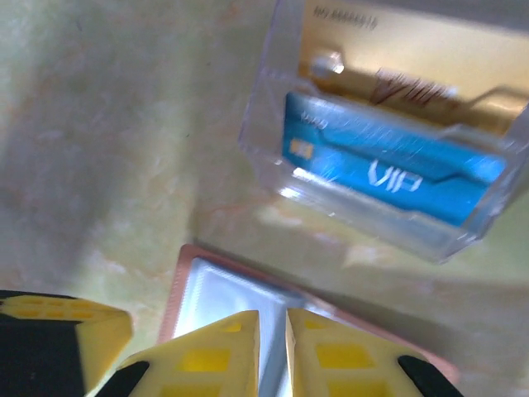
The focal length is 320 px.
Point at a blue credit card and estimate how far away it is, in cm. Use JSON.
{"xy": [375, 153], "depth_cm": 13.2}
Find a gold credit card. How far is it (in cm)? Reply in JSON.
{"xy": [441, 70], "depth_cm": 11.4}
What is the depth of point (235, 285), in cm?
18.0
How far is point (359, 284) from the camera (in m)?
0.169
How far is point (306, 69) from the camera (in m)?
0.141
